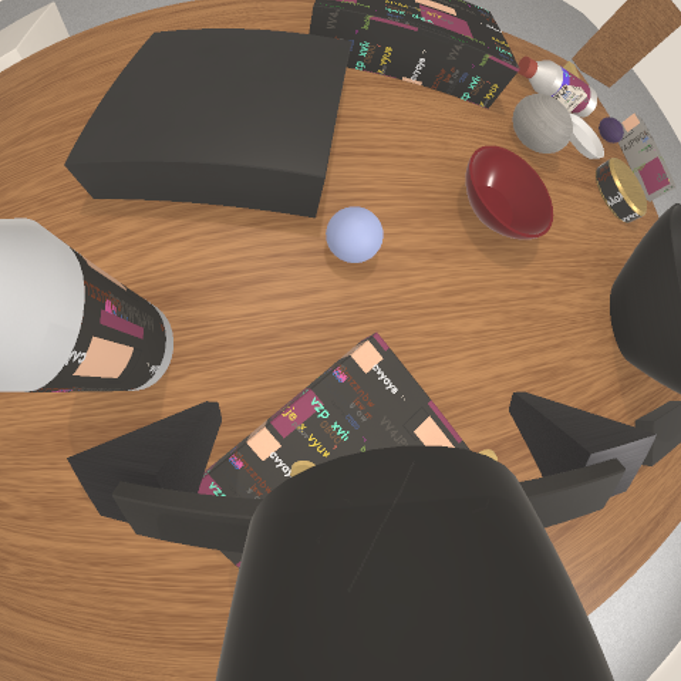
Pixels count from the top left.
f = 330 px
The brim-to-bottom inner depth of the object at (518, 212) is 1.3 inches.
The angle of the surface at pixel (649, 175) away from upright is 0°.
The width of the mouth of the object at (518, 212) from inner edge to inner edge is 3.1 inches.
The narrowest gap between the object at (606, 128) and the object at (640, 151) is 1.4 inches.
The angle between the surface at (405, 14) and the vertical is 90°.
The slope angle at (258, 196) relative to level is 90°.
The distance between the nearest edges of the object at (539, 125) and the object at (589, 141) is 2.7 inches.
